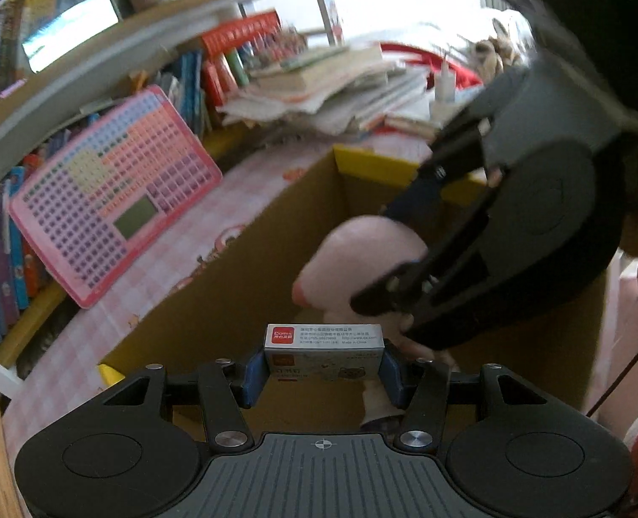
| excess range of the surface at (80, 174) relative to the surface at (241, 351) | 11.8cm |
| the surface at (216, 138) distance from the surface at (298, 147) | 16.3cm |
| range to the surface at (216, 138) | 55.1cm |
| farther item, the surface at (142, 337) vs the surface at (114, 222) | the surface at (114, 222) |
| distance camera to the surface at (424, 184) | 17.5cm |
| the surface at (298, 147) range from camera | 53.2cm |
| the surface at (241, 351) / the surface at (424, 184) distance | 18.7cm |
